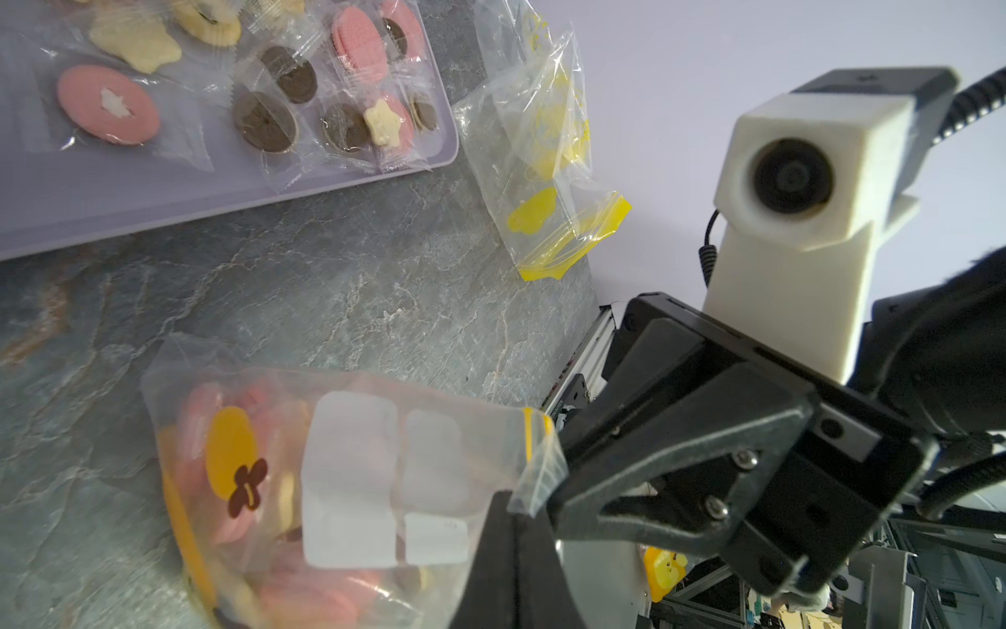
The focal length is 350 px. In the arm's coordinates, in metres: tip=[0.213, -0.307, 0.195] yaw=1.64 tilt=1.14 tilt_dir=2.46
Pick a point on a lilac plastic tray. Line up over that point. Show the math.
Lilac plastic tray: at (106, 188)
Where the gripper would land: (507, 510)
Gap right in the image ≈ -0.071 m
Gap up in the image ≈ 0.115 m
Image right, in the arm's axes = (cos(yaw), sin(yaw)) = (cos(1.64), sin(1.64)) = (-0.069, 0.998)
Image up, in the arm's axes = (-sin(yaw), cos(yaw)) = (-0.998, -0.069)
Move = gap right × image right + gap up × image up = -0.071 × (-0.069, 0.998) + 0.115 × (-0.998, -0.069) = (-0.110, -0.079) m
Target = tip + move = (0.213, -0.307) + (-0.110, -0.079) = (0.103, -0.386) m
Distance to move = √((-0.110)² + (-0.079)²) = 0.135 m
Lined up before the move (within 0.02 m)? 0.135 ≥ 0.02, so no
